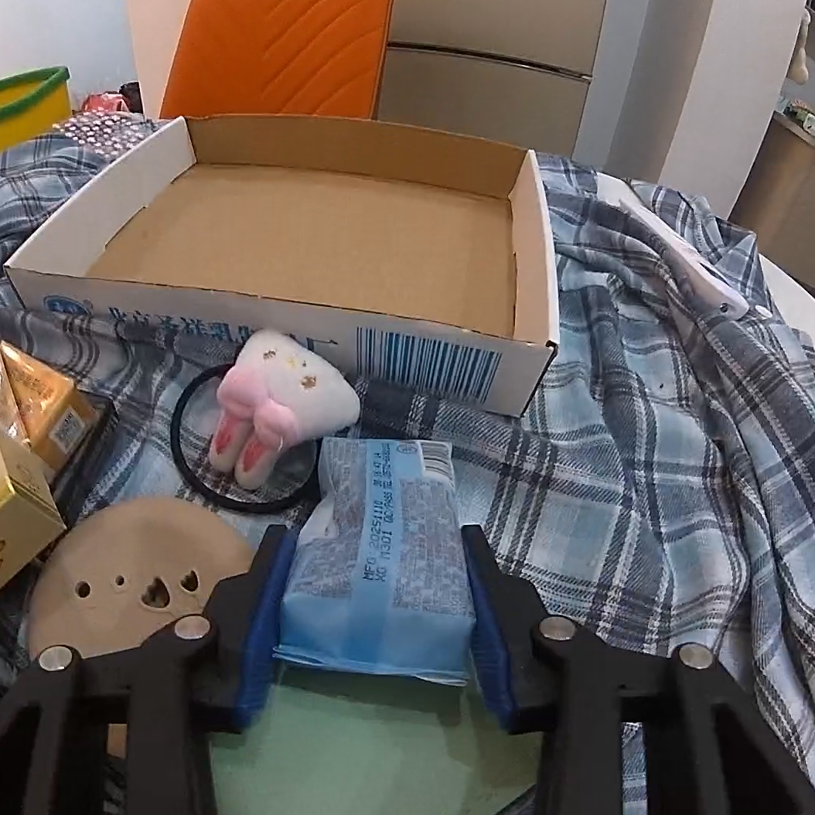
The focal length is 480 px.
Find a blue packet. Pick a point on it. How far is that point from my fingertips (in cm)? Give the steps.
Where the fingertips would meet: pixel (377, 545), depth ≈ 12.9 cm
Blue packet: pixel (376, 596), depth ≈ 9.1 cm
Forward = object depth - fingertip depth = 9.1 - 12.9 = -3.8 cm
Right of the fingertips ≈ -0.1 cm
Down from the fingertips ≈ 0.0 cm
Distance = sqrt(forward^2 + right^2 + down^2) = sqrt((-3.8)^2 + (-0.1)^2 + 0.0^2) = 3.8 cm
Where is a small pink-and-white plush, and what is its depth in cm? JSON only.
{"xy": [281, 397], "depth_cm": 14.2}
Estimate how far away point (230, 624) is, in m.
0.079
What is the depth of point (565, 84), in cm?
73.5
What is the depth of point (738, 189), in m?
0.823
